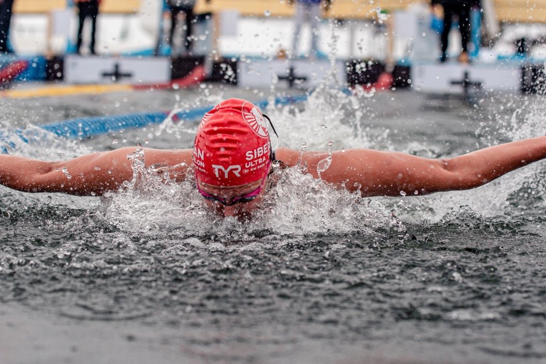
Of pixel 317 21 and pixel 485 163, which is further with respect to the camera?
pixel 317 21

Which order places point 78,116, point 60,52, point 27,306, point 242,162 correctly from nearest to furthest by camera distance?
point 27,306, point 242,162, point 78,116, point 60,52

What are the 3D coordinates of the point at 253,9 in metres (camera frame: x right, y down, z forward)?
(-0.45, -4.03, 19.07)

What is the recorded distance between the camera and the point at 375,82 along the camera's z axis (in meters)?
12.4

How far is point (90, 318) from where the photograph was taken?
2225 mm

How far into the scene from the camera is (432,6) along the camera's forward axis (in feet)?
38.0

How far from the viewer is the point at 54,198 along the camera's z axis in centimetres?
395

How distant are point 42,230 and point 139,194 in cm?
41

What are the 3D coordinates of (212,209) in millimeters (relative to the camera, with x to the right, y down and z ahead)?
(-236, 108, 3192)

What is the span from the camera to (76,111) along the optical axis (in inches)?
310

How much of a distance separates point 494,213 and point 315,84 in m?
7.78

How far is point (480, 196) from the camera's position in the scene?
13.8 ft

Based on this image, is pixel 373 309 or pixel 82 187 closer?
pixel 373 309

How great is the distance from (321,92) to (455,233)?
667cm

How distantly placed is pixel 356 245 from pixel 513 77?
945 cm

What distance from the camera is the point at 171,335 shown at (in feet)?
6.95

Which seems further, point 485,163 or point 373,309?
point 485,163

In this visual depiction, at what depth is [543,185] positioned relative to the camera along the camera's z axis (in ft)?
14.9

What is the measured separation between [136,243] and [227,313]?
82 centimetres

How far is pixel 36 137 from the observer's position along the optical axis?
227 inches

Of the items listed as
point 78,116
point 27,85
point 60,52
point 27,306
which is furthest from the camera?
point 60,52

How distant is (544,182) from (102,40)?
52.8 ft

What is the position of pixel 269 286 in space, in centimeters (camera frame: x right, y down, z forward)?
(-1, 32, 254)
